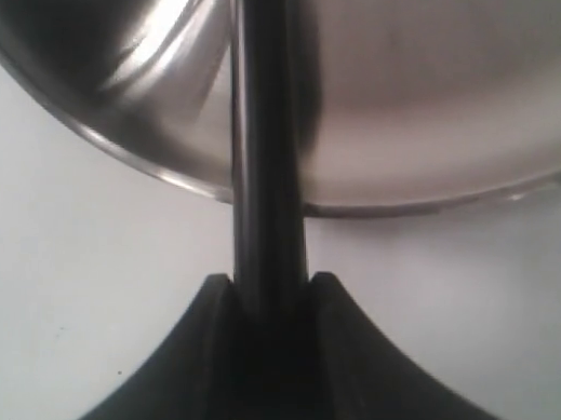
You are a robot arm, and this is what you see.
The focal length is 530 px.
measured depth of the spot at 478,52 (mm) = 138
the spot at 534,299 → the spot at 132,57 length (mm) = 127
est. distance the spot at 103,212 to the spot at 281,185 (mm) = 78
the spot at 534,299 distance from viewpoint (mm) = 141
closest to lens, the spot at 281,185 or the spot at 132,57 = spot at 281,185
